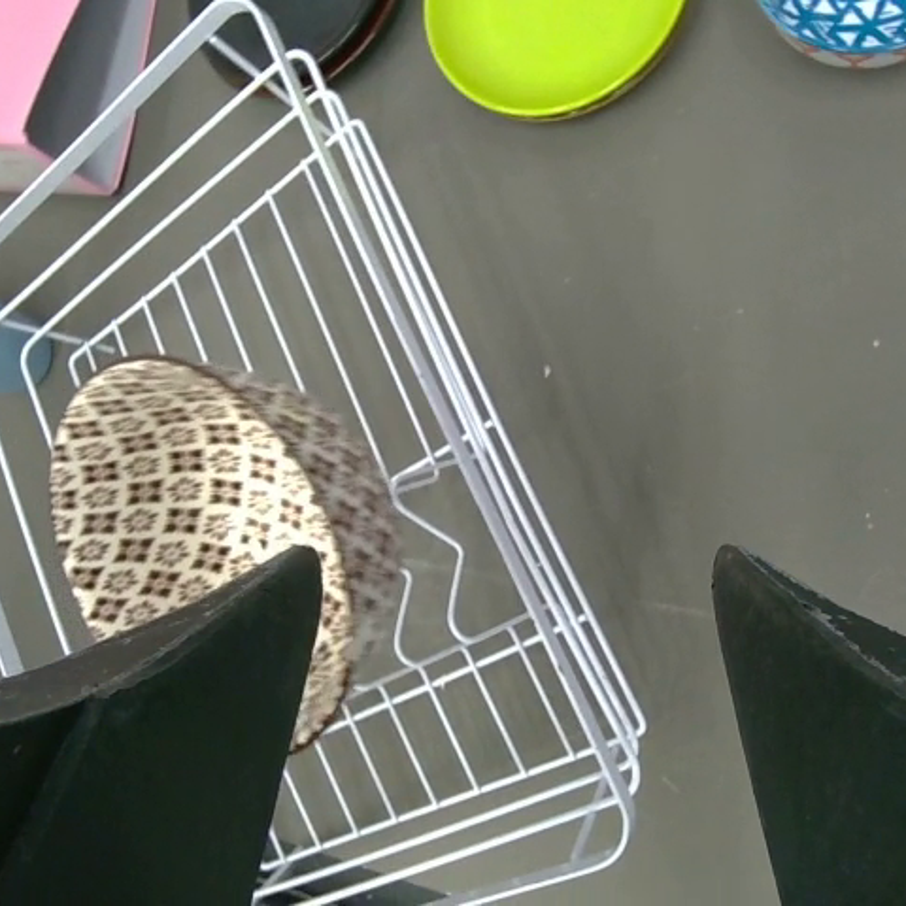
Query: Tell me the sideways distance I'd have to cover to line up with the blue patterned bowl at 838,33.
Result: 14.0 cm to the right.
Query: Tell me how far the end effector's fingertips are from the beige patterned bowl at 191,470.
Result: 13.9 cm.
Query: Are you pointing at the lime green plate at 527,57 closely enough that the miss is under 2.1 cm? (Y/N)
Result: N.
Query: Is the rack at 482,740 to your left, gripper-wise? (Y/N)
Result: Y.
Query: Would the blue patterned bowl at 838,33 remain out ahead of the end effector after it moves 60 cm forward? (Y/N)
Result: N.
Query: How far must you still advance to be level with the lime green plate?
Result: 36.4 cm.
